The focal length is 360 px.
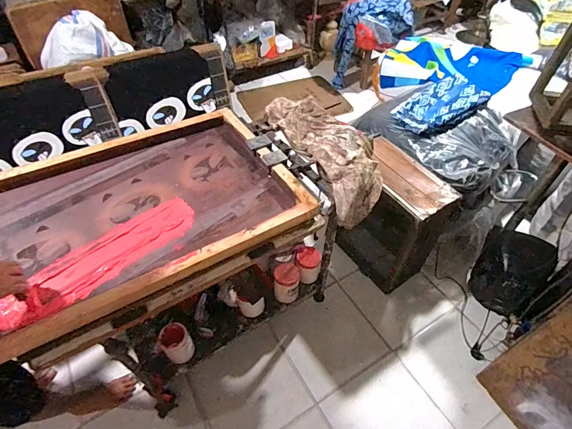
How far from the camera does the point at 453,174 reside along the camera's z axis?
4.841ft

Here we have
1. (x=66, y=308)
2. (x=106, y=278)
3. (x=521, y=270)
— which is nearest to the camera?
(x=66, y=308)

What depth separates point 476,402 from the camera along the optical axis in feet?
4.697

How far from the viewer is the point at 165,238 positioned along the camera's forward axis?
0.990 m

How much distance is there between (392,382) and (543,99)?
126.6 centimetres

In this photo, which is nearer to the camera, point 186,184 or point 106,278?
point 106,278

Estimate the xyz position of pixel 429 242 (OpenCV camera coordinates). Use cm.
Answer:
(63.6, 12.6, 158.8)

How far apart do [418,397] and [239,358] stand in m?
0.748

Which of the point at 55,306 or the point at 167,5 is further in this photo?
the point at 167,5

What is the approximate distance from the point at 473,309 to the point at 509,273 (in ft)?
1.019

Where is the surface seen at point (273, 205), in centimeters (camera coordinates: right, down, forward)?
(-3.8, -2.8, 108.5)

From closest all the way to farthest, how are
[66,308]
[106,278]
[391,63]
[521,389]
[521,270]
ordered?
[66,308] < [106,278] < [521,389] < [521,270] < [391,63]

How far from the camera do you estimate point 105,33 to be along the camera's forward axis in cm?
208.9

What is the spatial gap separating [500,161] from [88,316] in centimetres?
169.1

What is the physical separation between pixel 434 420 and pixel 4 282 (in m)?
1.494

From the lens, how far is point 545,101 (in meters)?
1.359

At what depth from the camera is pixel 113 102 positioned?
213.0cm

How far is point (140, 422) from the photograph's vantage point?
1.416m

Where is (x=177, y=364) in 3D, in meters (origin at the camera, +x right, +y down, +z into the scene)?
(-0.408, 0.567, 1.355)

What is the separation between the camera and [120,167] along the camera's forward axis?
1159 mm

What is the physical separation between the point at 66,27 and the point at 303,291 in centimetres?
195.9

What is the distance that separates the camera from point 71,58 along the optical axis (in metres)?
2.034

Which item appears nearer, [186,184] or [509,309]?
[186,184]
